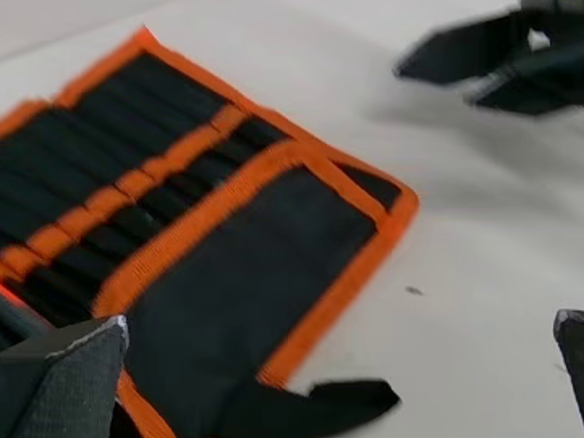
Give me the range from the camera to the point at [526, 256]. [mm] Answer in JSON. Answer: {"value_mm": 273}
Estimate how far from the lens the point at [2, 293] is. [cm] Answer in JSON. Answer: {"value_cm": 20.2}
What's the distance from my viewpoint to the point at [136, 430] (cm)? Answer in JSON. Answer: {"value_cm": 18.3}
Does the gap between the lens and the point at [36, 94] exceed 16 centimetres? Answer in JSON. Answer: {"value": true}
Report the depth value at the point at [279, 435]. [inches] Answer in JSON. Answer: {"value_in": 7.5}
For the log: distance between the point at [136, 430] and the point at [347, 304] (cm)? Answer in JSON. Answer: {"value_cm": 8.9}
